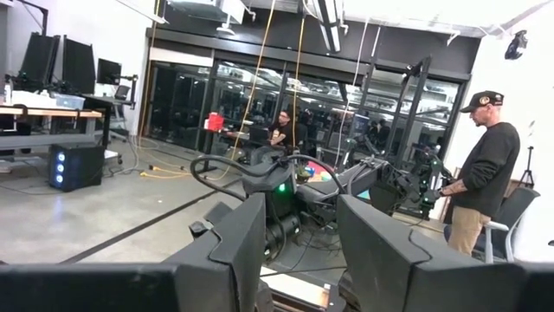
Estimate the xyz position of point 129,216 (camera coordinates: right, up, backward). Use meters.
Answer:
(-1.524, -0.587, -2.844)

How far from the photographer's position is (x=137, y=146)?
5.49m

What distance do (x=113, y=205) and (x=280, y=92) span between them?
3.23m

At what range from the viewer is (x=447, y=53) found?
169.52 inches

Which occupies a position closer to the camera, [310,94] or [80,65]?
[80,65]

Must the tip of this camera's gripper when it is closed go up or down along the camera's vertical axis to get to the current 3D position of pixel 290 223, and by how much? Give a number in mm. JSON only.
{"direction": "down", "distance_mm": 78}

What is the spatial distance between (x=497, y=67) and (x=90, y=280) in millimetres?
5038

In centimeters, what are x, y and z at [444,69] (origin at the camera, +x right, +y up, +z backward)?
(258.1, 138.4, -432.9)

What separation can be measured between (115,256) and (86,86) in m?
2.45

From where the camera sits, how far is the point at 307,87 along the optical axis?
498.8cm

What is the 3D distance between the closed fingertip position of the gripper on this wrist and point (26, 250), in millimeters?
2746

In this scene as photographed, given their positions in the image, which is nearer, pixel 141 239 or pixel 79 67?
pixel 141 239

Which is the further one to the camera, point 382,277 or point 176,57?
point 176,57

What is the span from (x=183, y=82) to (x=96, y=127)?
88.51 inches

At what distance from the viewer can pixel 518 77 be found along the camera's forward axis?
11.786 ft

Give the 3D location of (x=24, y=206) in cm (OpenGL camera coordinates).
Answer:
(-236.4, -44.6, -258.0)

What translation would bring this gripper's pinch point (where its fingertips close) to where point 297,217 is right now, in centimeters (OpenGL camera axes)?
(1.9, -7.3, -32.5)

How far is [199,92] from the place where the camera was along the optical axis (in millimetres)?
5537

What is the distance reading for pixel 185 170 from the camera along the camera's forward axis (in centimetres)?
477.9

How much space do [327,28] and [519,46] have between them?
104.83 inches

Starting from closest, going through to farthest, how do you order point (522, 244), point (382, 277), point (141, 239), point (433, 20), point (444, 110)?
point (382, 277) < point (141, 239) < point (522, 244) < point (433, 20) < point (444, 110)

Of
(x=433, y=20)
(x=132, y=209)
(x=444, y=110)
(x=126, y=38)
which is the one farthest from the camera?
(x=126, y=38)

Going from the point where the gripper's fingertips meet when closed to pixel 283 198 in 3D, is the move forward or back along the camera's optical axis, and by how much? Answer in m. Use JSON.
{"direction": "forward", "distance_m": 0.294}

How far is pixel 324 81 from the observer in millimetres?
4943

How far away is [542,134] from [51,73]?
5862 mm

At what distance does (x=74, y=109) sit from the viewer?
313.0 cm

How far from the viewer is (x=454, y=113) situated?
4406 mm
